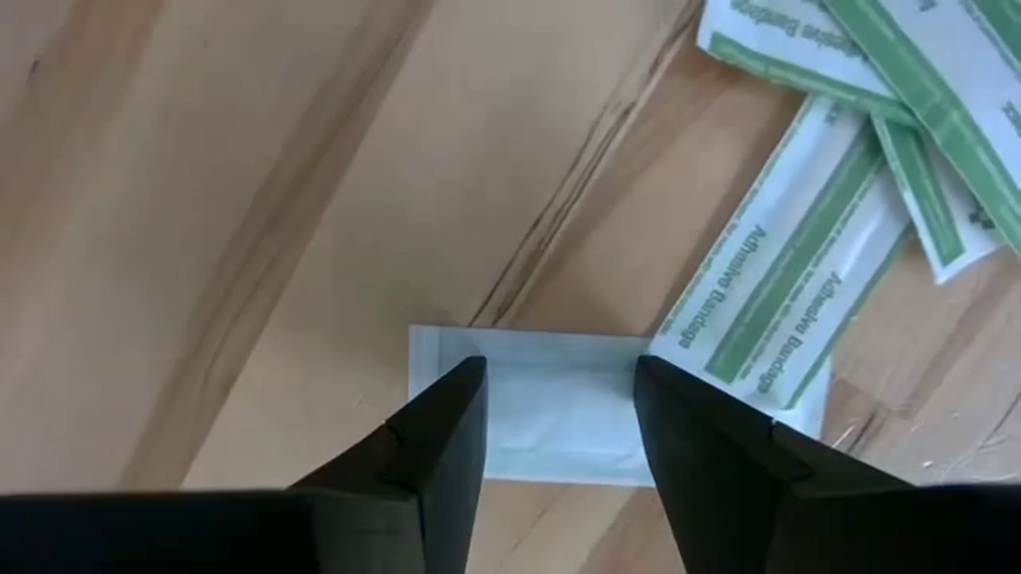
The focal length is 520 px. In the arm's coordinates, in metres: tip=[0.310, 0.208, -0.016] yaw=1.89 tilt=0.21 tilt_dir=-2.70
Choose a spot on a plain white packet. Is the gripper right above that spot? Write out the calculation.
Plain white packet: pixel (543, 418)
Going straight down, the gripper lands at: (568, 371)
Error right in the picture ≈ -0.006 m
Error up in the picture ≈ -0.011 m
Picture right, in the arm's axes = (cos(yaw), sin(yaw)) = (cos(1.89), sin(1.89)) = (-0.314, 0.949)
Picture up, in the arm's axes = (-sin(yaw), cos(yaw)) = (-0.949, -0.314)
Move = error right × picture right + error up × picture up = -0.006 × (-0.314, 0.949) + (-0.011) × (-0.949, -0.314) = (0.012, -0.002) m
Target = tip + move = (0.310, 0.208) + (0.012, -0.002) = (0.322, 0.206) m
Length of the move = √(0.012² + (-0.002)²) = 0.012 m
Lined up (within 0.02 m)? 0.012 < 0.02, so yes
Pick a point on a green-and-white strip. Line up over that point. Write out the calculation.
Green-and-white strip: pixel (766, 303)
Going straight down, the gripper lands at: (568, 371)
Error right in the picture ≈ 0.045 m
Error up in the picture ≈ 0.015 m
Picture right, in the arm's axes = (cos(yaw), sin(yaw)) = (cos(1.89), sin(1.89)) = (-0.314, 0.949)
Picture up, in the arm's axes = (-sin(yaw), cos(yaw)) = (-0.949, -0.314)
Move = error right × picture right + error up × picture up = 0.045 × (-0.314, 0.949) + 0.015 × (-0.949, -0.314) = (-0.028, 0.038) m
Target = tip + move = (0.310, 0.208) + (-0.028, 0.038) = (0.282, 0.246) m
Length of the move = √((-0.028)² + 0.038²) = 0.047 m
Lined up already (within 0.02 m)? 0.047 ≥ 0.02, so no
